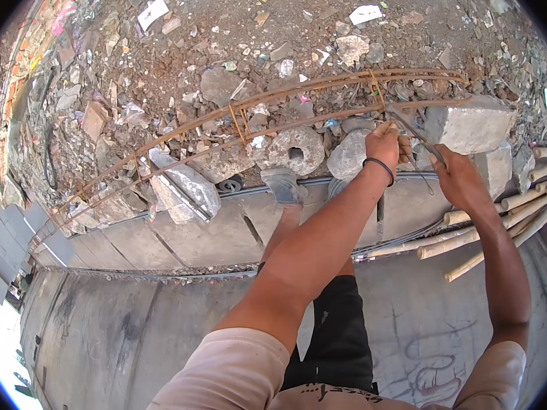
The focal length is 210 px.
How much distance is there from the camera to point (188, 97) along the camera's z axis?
466mm

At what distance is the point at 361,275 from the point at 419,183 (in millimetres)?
620

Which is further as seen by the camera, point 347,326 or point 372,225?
point 372,225

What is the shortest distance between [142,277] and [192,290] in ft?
2.042

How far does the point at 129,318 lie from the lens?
1377mm

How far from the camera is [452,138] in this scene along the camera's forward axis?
421mm

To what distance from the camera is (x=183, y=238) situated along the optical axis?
3.613ft

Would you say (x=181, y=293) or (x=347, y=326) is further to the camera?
(x=181, y=293)

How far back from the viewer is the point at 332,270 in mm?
266

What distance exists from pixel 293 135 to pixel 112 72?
2.055 ft

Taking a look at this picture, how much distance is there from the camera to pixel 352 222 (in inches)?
11.03

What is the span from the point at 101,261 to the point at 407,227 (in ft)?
8.793

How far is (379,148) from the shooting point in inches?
12.15

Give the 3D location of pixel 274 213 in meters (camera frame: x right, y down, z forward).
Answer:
(0.004, 0.036, 0.917)

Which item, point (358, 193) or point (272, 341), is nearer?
point (272, 341)

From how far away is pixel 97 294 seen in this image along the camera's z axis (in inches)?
70.90

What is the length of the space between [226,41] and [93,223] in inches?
52.85

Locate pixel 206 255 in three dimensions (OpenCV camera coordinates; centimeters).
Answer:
(-40.6, 30.4, 121.0)

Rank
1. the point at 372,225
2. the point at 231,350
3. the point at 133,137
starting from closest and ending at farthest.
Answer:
the point at 231,350 → the point at 133,137 → the point at 372,225

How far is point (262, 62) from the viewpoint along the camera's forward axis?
0.384 m

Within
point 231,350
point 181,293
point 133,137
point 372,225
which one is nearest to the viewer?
point 231,350

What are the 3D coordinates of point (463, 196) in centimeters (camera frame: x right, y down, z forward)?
(26.8, -1.5, 20.4)

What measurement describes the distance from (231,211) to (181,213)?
0.263 metres
